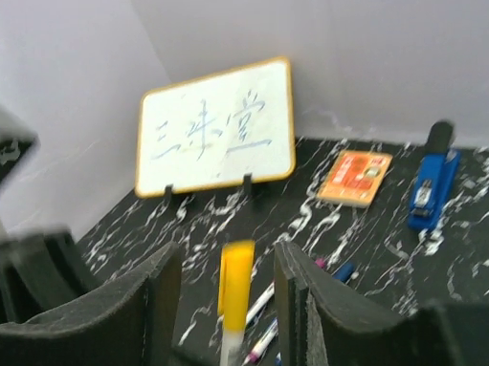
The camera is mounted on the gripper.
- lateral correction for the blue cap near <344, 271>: right
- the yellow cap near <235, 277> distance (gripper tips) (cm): 2.5
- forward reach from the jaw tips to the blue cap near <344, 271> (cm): 13.2
